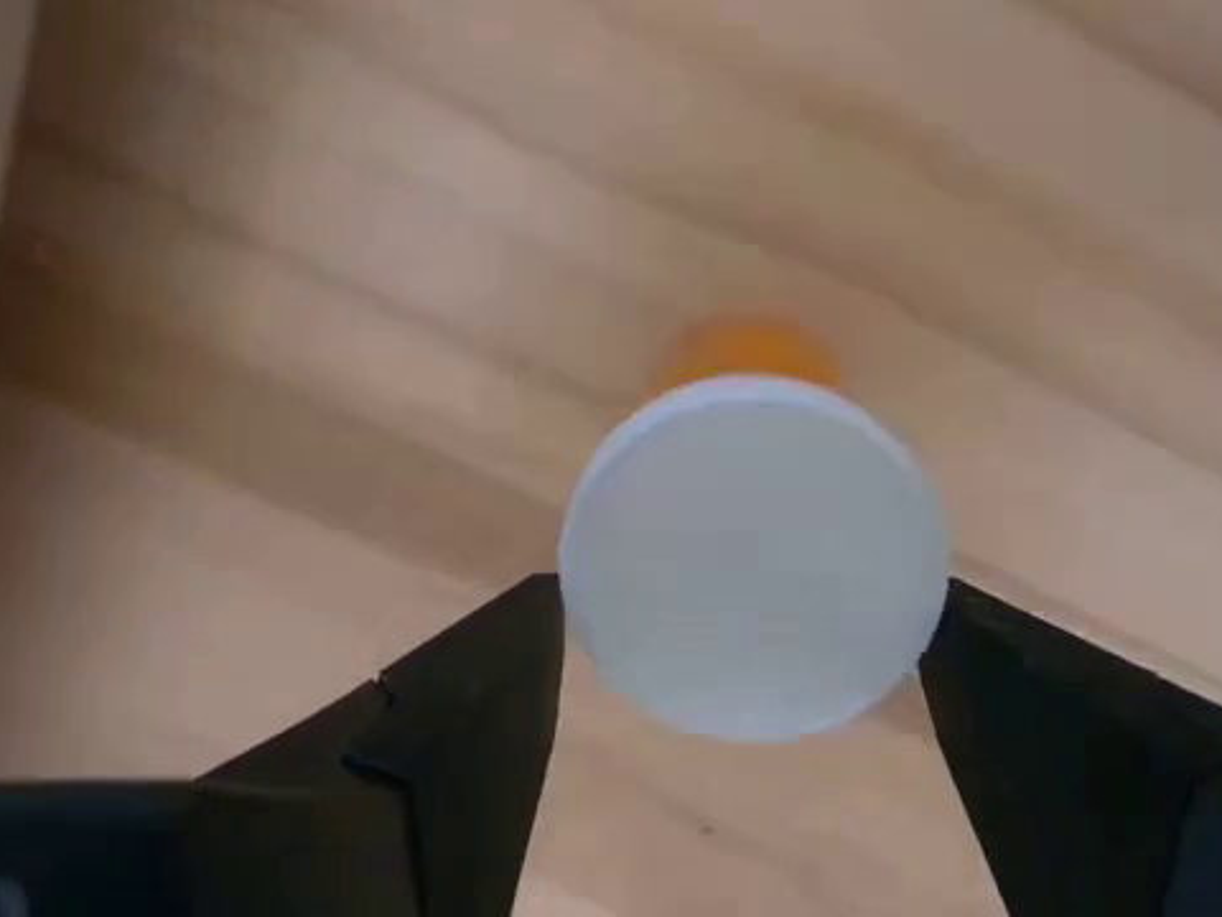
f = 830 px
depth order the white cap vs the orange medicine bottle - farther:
orange medicine bottle
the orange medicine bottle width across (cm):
4.5
